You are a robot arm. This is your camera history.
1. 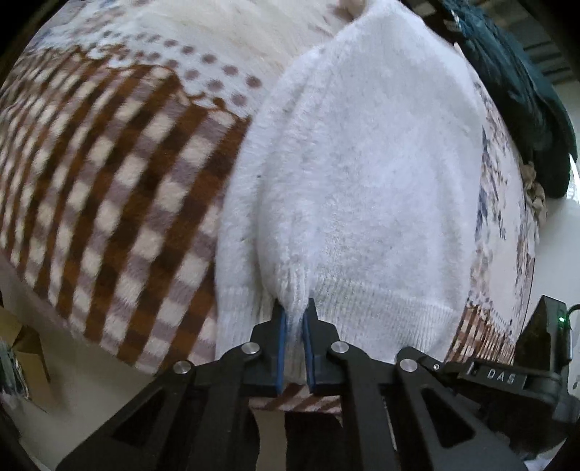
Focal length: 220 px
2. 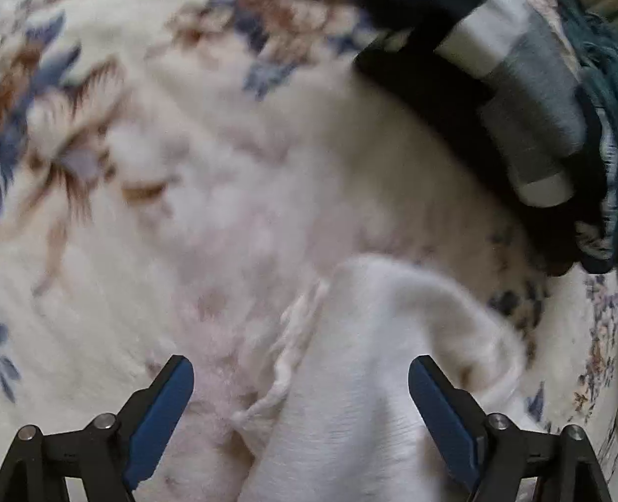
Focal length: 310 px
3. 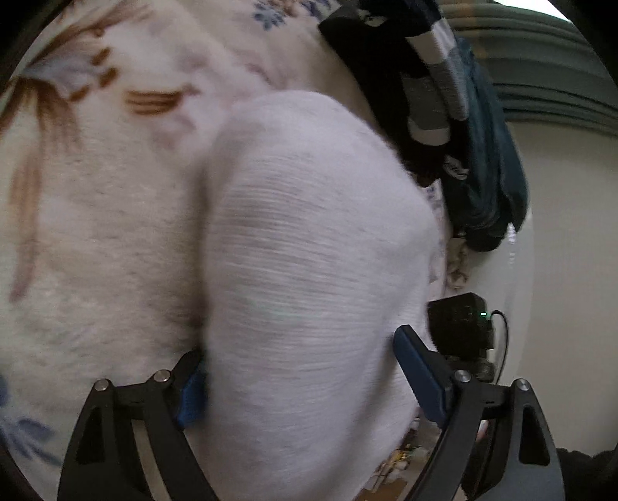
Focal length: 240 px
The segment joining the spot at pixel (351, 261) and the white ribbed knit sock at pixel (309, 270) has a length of 0.6 inches.
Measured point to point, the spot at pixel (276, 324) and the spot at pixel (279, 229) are 1.1 inches apart.
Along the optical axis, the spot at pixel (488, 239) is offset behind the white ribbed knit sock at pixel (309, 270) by 31.1 inches.
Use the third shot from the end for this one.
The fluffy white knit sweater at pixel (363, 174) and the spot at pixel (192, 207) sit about 4.5 inches from each other.
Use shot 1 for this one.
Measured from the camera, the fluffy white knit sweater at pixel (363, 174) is 5.7 inches away.
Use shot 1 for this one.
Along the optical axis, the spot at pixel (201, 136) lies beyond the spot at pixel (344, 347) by 1.5 inches.
